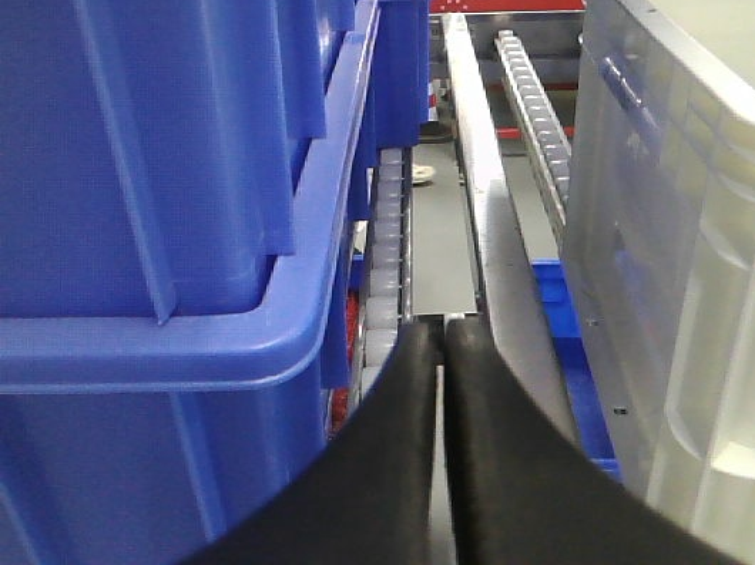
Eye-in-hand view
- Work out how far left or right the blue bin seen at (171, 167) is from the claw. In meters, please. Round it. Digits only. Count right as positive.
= -0.07
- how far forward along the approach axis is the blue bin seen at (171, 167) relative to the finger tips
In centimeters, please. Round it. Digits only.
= 8
